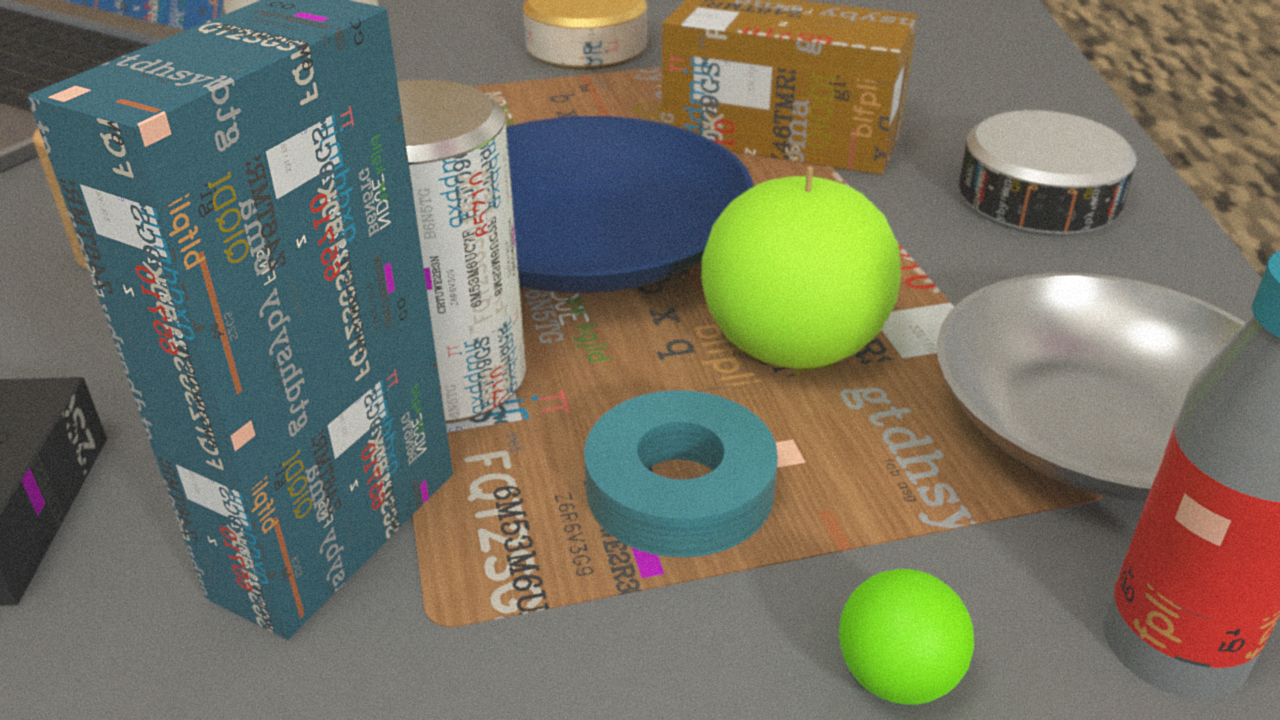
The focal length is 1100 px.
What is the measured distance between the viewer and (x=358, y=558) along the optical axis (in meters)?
0.38

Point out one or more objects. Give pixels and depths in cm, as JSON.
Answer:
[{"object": "box", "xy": [263, 289], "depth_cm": 30.1}]

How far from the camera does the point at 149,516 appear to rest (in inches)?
15.93

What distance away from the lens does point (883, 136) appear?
604mm

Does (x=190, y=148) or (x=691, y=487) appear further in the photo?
(x=691, y=487)

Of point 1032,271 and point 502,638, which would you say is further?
point 1032,271

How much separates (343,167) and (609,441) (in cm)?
14.5

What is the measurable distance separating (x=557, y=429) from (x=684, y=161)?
0.20 m

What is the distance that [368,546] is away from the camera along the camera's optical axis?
0.38 m

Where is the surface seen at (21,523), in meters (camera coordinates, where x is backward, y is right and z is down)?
(-0.373, -0.210, 0.055)

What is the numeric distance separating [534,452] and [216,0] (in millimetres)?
478

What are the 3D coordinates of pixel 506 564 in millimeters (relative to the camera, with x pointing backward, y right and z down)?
(-384, -47, 71)

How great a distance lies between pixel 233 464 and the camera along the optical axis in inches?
12.27

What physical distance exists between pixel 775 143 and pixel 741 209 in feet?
0.65

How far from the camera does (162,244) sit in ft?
0.89

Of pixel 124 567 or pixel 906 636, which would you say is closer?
pixel 906 636

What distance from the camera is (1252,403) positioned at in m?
0.28

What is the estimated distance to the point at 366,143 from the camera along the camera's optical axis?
32.2 cm
